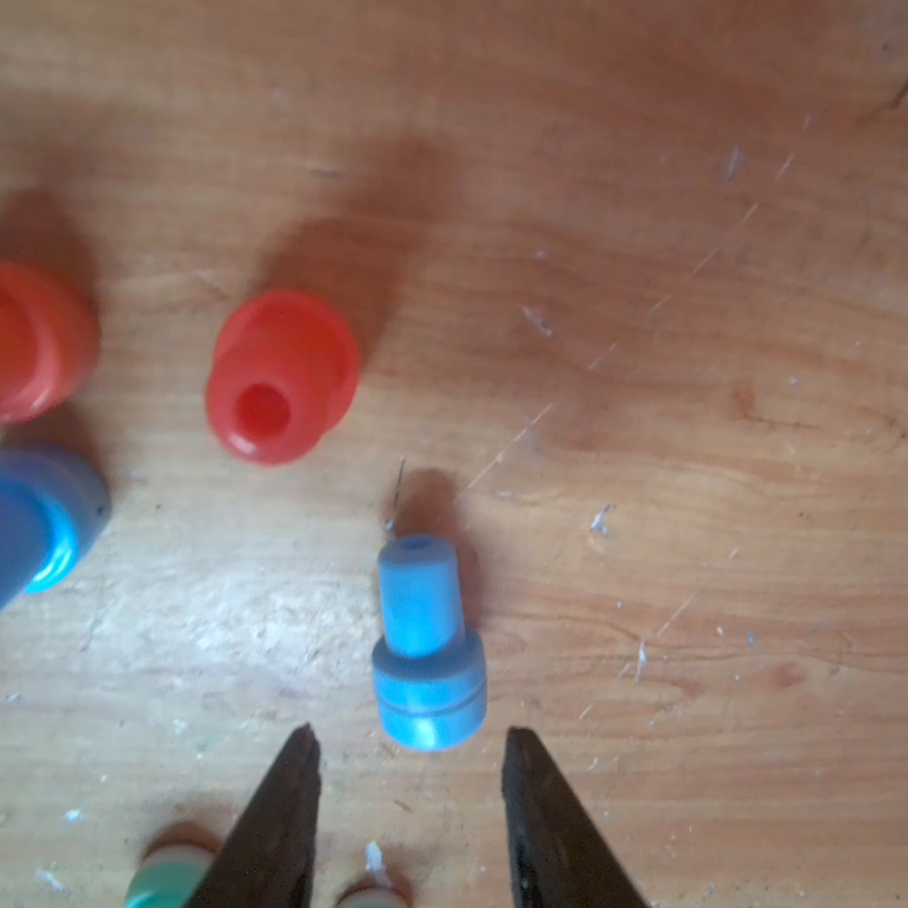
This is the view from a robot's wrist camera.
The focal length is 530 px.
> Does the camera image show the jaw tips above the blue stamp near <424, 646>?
no
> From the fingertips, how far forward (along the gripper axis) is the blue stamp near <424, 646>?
2.5 centimetres
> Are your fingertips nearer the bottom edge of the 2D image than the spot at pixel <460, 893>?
no
